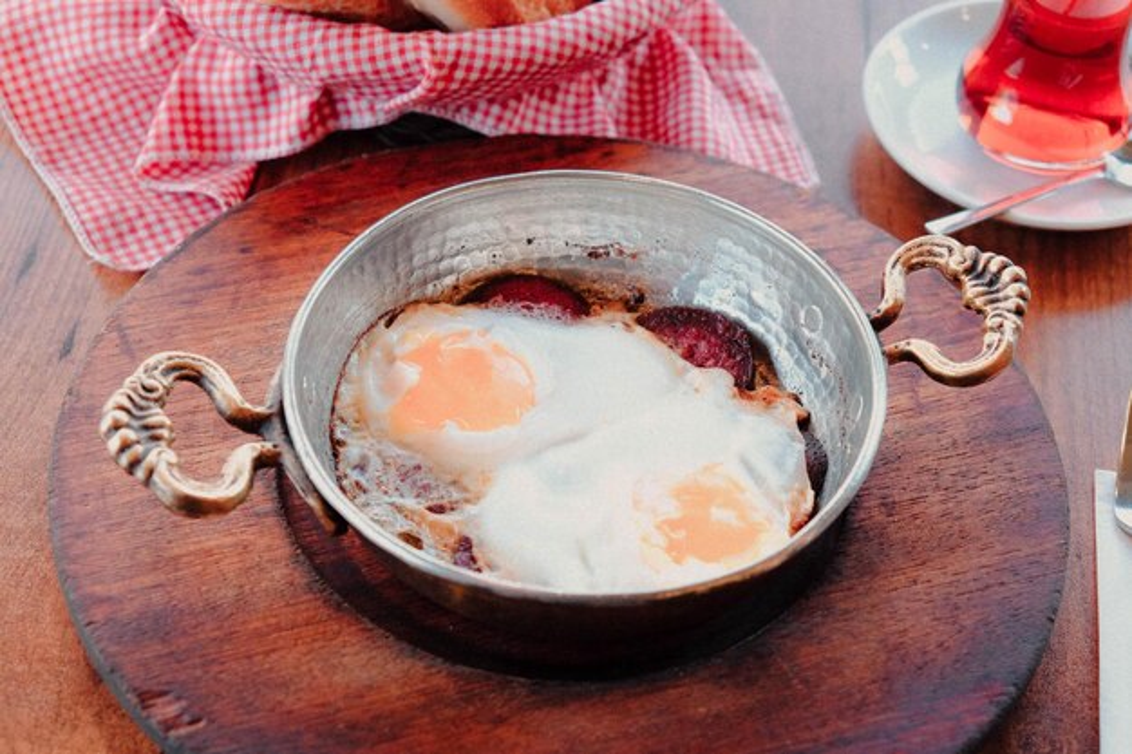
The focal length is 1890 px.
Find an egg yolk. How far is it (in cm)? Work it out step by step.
Pixel: (462, 386)
Opposite edges: (398, 398), (532, 377)
Apparent size = sqrt((532 - 398)^2 + (398 - 377)^2) = 136 px
Real size: about 3.9 cm
Distance = focal length * real size / apparent size = 1890 * 3.9 / 136 = 54.2 cm
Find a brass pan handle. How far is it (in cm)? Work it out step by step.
Pixel: (154, 434)
Opposite edges: (122, 386), (250, 490)
Apparent size = sqrt((250 - 122)^2 + (490 - 386)^2) = 165 px
Real size: about 4.1 cm
Distance = focal length * real size / apparent size = 1890 * 4.1 / 165 = 47.0 cm
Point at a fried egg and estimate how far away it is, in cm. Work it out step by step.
Pixel: (566, 449)
Opposite edges: (339, 395), (809, 507)
Apparent size = sqrt((809 - 339)^2 + (507 - 395)^2) = 483 px
Real size: about 13.5 cm
Distance = focal length * real size / apparent size = 1890 * 13.5 / 483 = 52.8 cm
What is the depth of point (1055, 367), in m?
0.601
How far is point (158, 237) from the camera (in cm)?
63.7
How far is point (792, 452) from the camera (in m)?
0.529
